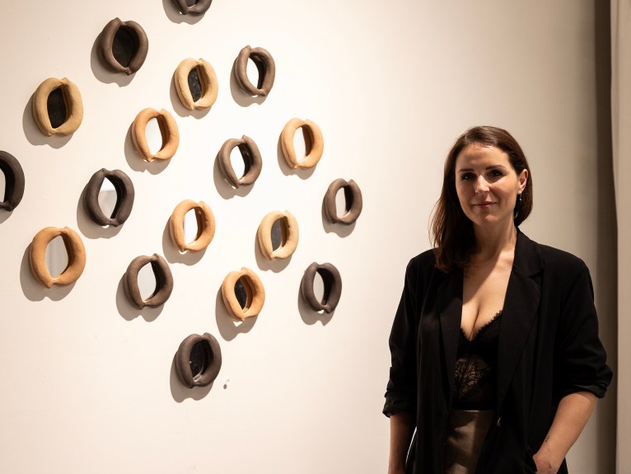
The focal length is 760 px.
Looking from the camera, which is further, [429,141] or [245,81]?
[429,141]

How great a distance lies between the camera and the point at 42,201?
1.65 metres

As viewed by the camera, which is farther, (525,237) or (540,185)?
(540,185)

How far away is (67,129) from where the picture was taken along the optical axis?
5.50 feet

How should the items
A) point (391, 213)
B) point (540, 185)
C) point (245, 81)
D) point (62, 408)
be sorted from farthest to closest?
point (540, 185) > point (391, 213) > point (245, 81) > point (62, 408)

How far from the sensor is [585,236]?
9.84ft

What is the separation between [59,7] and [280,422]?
1.18 meters

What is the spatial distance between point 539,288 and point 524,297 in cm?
4

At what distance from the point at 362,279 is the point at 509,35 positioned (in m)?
1.13

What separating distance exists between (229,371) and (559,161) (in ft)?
5.36

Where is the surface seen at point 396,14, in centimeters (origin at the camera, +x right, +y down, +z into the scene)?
(25, -69, 238)

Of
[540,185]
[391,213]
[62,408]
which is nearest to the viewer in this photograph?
[62,408]

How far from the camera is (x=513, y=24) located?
2778mm

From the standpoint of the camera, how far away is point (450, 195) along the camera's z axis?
180cm

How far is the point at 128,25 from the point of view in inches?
69.8

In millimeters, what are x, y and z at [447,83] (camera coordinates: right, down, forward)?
(440, -509, 2534)

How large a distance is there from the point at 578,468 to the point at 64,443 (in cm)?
206

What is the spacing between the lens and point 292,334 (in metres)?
2.10

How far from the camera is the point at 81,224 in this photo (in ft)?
5.61

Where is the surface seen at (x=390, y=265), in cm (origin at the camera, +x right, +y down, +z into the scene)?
(23, 9, 236)

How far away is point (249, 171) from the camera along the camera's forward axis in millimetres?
1998

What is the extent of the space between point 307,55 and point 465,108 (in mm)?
698

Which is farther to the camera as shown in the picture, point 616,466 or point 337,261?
point 616,466
